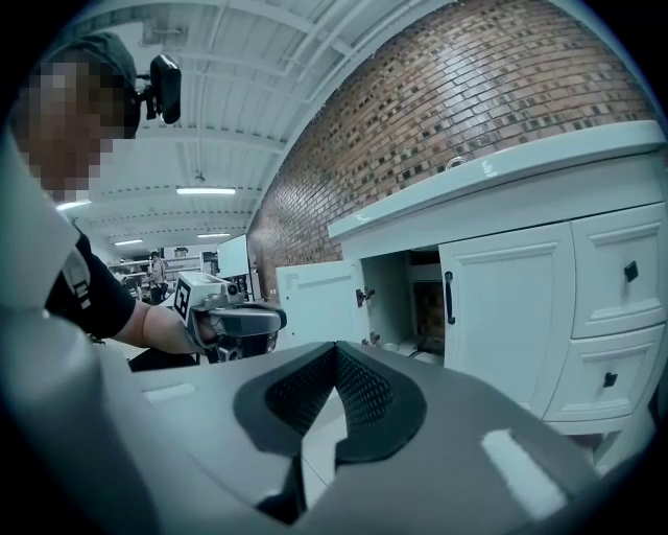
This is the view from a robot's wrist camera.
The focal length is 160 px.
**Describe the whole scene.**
A gripper with dark textured fingers is in the foreground, facing a white cabinet set against a brick wall. On the left, a person in a dark shirt and cap, with a blurred face, holds a handheld device. Behind them is a large room with a white ceiling and strip lights.

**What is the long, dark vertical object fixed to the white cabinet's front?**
It is a cabinet door handle.

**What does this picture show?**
A wide-angle wrist-style camera view shows a gripper in front of a white vanity cabinet, with a person holding a device on the left.

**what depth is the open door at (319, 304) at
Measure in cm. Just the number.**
44.1

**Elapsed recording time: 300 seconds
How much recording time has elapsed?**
The elapsed recording time is 300 seconds.

